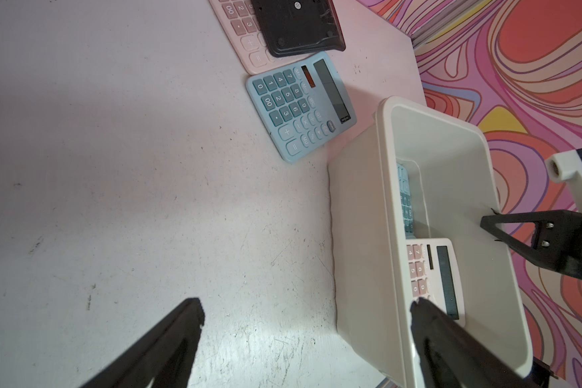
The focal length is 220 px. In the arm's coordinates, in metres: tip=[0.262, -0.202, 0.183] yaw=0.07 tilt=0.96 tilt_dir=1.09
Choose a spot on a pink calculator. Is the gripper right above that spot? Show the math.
Pink calculator: at (231, 4)
Spot straight below the gripper: (203, 282)
Error right in the image ≈ -0.008 m, after correcting for the viewing angle (in raw pixels, the point is right of the landing spot)
Error up in the image ≈ 0.335 m
Image right, in the arm's axes = (cos(yaw), sin(yaw)) = (cos(0.07), sin(0.07)) = (0.998, 0.070)
Image up, in the arm's axes = (-sin(yaw), cos(yaw)) = (-0.070, 0.998)
Move = error right × image right + error up × image up = -0.008 × (0.998, 0.070) + 0.335 × (-0.070, 0.998) = (-0.031, 0.334) m
New position = tip + move = (0.262, -0.202) + (-0.031, 0.334) = (0.231, 0.132) m
Length of the move = √((-0.031)² + 0.334²) = 0.335 m
Lined up (within 0.02 m)? 0.335 ≥ 0.02, so no
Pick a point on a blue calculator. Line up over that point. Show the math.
Blue calculator: at (300, 97)
Spot straight below the gripper: (203, 282)
Error right in the image ≈ 0.101 m
Error up in the image ≈ 0.233 m
Image right, in the arm's axes = (cos(yaw), sin(yaw)) = (cos(0.07), sin(0.07)) = (0.998, 0.070)
Image up, in the arm's axes = (-sin(yaw), cos(yaw)) = (-0.070, 0.998)
Move = error right × image right + error up × image up = 0.101 × (0.998, 0.070) + 0.233 × (-0.070, 0.998) = (0.084, 0.240) m
New position = tip + move = (0.262, -0.202) + (0.084, 0.240) = (0.346, 0.038) m
Length of the move = √(0.084² + 0.240²) = 0.254 m
Already lined up (within 0.02 m)? 0.254 ≥ 0.02, so no
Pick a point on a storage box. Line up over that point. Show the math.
Storage box: at (440, 147)
Spot straight below the gripper: (203, 282)
Error right in the image ≈ 0.319 m
Error up in the image ≈ 0.183 m
Image right, in the arm's axes = (cos(yaw), sin(yaw)) = (cos(0.07), sin(0.07)) = (0.998, 0.070)
Image up, in the arm's axes = (-sin(yaw), cos(yaw)) = (-0.070, 0.998)
Move = error right × image right + error up × image up = 0.319 × (0.998, 0.070) + 0.183 × (-0.070, 0.998) = (0.306, 0.205) m
New position = tip + move = (0.262, -0.202) + (0.306, 0.205) = (0.568, 0.003) m
Length of the move = √(0.306² + 0.205²) = 0.368 m
Already lined up (within 0.02 m)? 0.368 ≥ 0.02, so no
